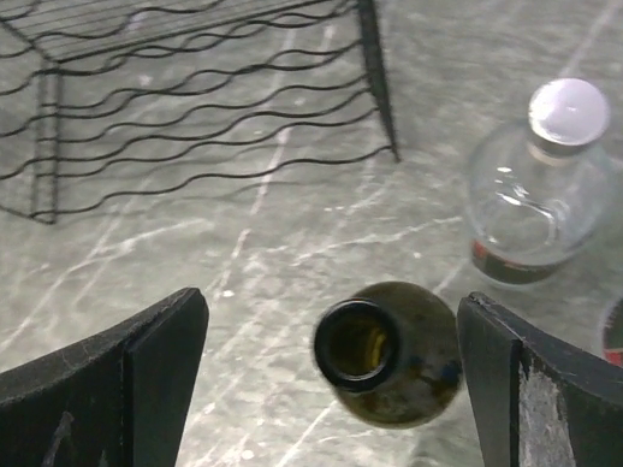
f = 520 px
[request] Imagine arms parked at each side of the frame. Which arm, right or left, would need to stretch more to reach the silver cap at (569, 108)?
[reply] Left
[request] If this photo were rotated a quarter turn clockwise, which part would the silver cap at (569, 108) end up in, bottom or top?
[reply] Bottom
